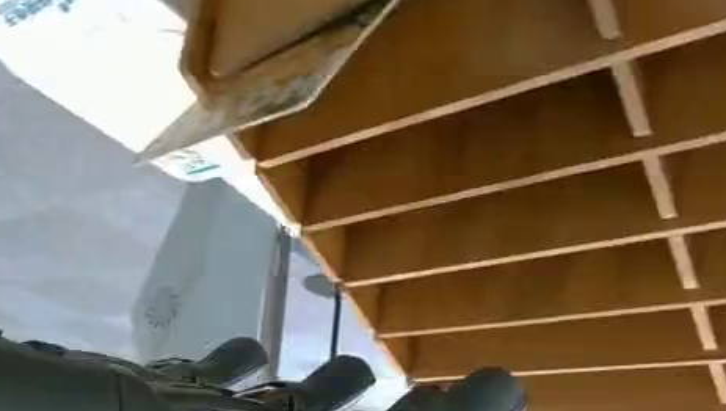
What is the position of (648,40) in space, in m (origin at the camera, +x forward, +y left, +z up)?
(0.142, -0.058, 0.033)

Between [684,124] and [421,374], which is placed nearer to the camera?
[684,124]

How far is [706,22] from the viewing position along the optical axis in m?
0.137

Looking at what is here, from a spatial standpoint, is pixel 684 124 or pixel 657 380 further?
pixel 657 380

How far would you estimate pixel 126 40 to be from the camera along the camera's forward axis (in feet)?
0.746

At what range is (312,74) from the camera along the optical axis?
135 millimetres

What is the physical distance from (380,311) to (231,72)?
0.335 ft

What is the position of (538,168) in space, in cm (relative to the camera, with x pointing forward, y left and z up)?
(17.2, -4.3, 0.9)

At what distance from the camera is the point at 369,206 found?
0.648 feet

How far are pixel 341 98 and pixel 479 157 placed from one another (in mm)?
41

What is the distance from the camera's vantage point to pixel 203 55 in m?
0.183

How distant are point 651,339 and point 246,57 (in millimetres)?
145

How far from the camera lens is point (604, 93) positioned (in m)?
0.174

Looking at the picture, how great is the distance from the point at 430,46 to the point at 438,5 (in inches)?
0.55

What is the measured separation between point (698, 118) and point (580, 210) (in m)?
0.041

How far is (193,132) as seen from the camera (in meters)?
0.144

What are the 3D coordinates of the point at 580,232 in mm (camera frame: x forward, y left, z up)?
(183, -57, -7)

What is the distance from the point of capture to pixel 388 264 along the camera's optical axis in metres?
0.214

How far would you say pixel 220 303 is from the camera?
1403mm

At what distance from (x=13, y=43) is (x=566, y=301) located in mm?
206
